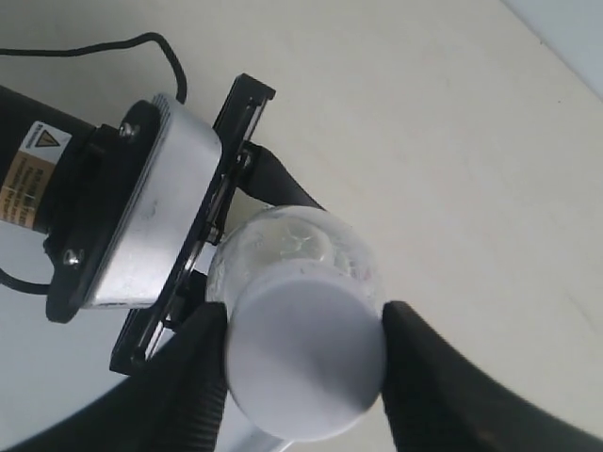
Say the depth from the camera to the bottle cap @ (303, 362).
The depth of the bottle cap @ (303, 362) is 94 millimetres.
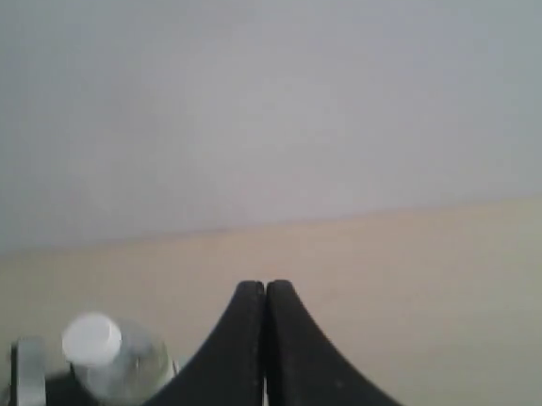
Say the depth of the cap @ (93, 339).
The depth of the cap @ (93, 339) is 344 millimetres.
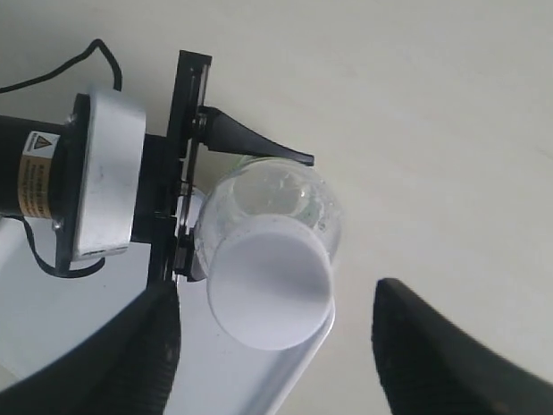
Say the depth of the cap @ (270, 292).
The depth of the cap @ (270, 292) is 134 millimetres.
